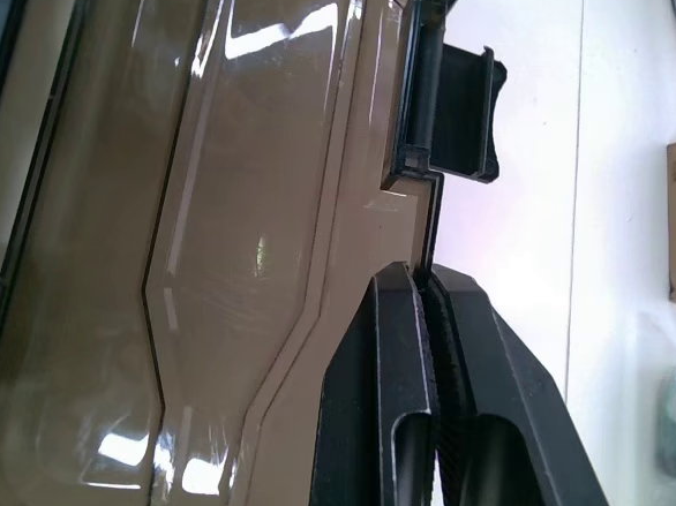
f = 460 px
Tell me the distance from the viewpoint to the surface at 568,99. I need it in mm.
294
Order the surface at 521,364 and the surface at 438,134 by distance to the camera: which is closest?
surface at 521,364
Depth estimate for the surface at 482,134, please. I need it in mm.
105
